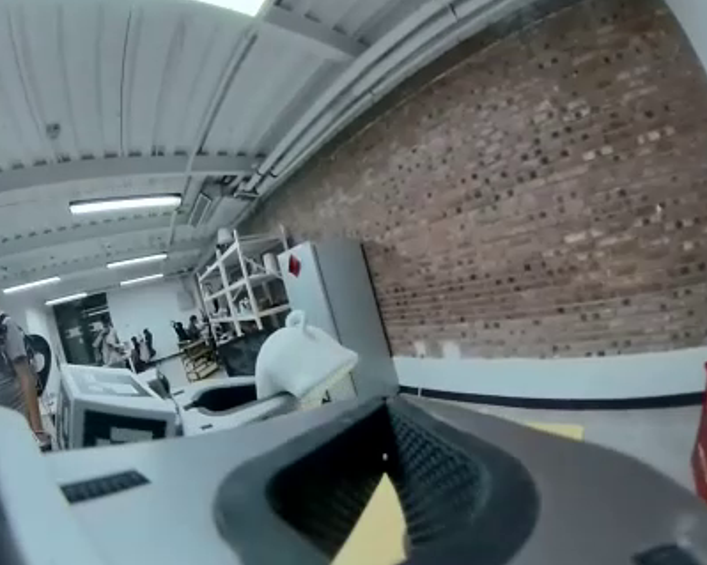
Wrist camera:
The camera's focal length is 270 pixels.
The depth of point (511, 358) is 1.56 m.
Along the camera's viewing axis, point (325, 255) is 1.99 m out.
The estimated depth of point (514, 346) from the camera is 1.52 m.
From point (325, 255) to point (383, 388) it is 1.20 m.
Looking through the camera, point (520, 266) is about 1.40 m away.
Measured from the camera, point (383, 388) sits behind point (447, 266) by 0.43 m.
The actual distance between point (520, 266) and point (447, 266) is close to 0.49 m.
